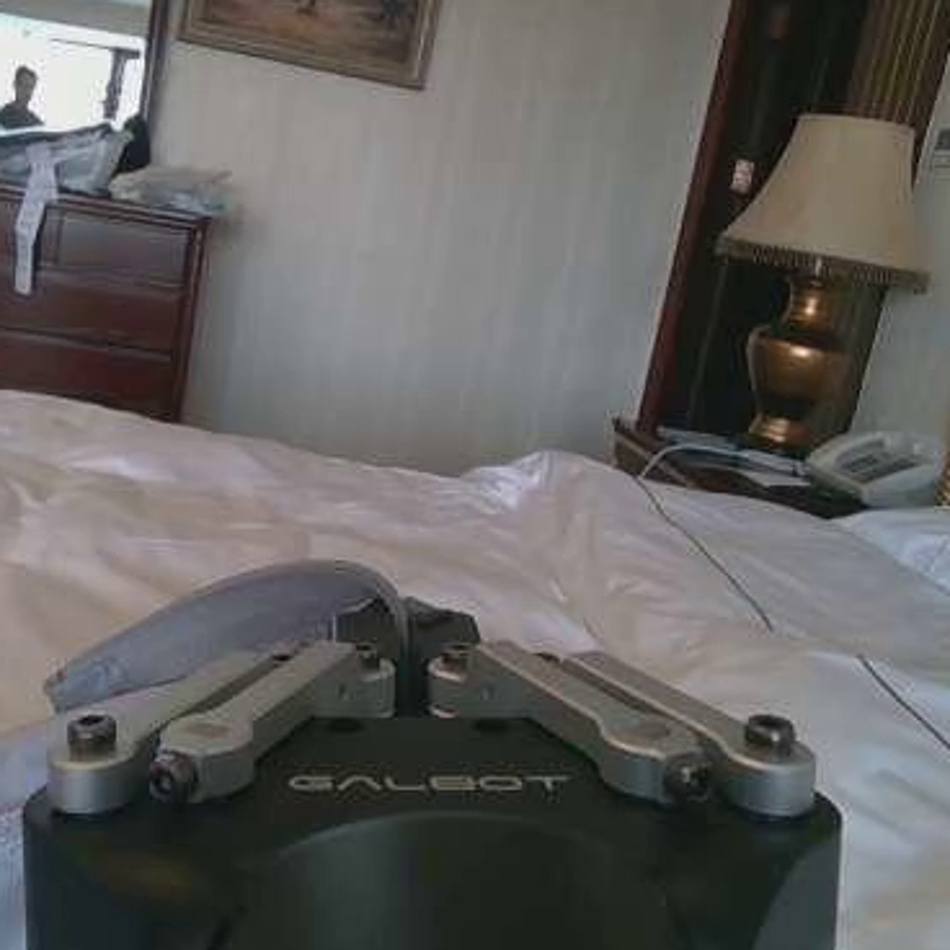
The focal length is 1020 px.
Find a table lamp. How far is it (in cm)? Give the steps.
Pixel: (829, 220)
Endpoints: (808, 114), (833, 389)
Apparent size = sqrt((833 - 808)^2 + (389 - 114)^2) = 276 px
Physical size ≈ 59.4 cm
Depth = focal length * physical size / apparent size = 1020 * 59.4 / 276 = 219.5 cm
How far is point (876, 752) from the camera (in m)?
0.676
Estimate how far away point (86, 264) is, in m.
2.856
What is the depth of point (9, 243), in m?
2.822
